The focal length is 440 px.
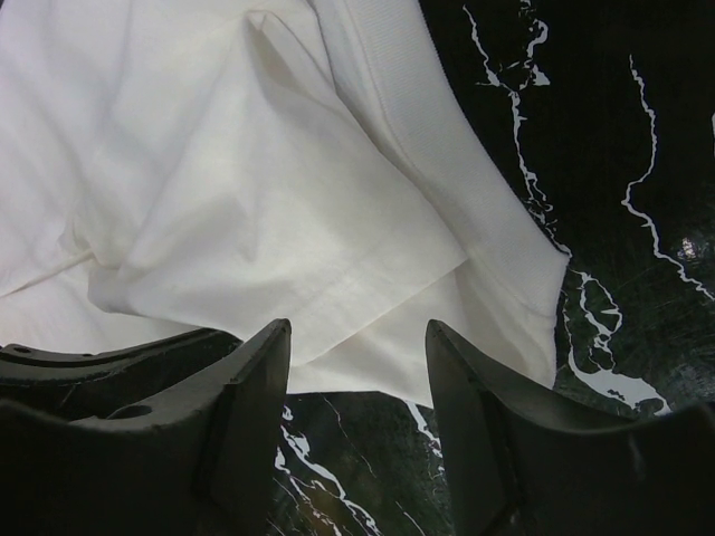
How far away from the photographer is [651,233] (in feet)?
0.446

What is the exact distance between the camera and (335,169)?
16.5cm

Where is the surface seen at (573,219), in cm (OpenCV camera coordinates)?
(7.1, -1.8, 14.5)

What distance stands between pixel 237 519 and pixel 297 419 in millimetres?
217

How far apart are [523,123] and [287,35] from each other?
88mm

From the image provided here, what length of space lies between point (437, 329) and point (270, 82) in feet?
0.357

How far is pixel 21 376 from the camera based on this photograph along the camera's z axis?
20.4 cm

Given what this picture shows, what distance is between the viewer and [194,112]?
0.192 meters

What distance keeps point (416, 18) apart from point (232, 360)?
0.376ft

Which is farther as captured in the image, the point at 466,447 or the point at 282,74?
the point at 282,74

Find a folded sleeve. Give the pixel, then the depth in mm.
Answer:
(279, 222), 189 mm

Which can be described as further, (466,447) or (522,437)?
(466,447)

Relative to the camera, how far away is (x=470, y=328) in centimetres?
17.3

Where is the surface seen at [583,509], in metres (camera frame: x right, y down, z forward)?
(0.027, 0.029, 0.052)

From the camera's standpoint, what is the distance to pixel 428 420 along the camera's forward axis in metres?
0.232

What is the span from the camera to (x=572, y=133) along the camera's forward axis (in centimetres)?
13.3

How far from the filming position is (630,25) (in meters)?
0.114

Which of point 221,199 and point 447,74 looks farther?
point 221,199
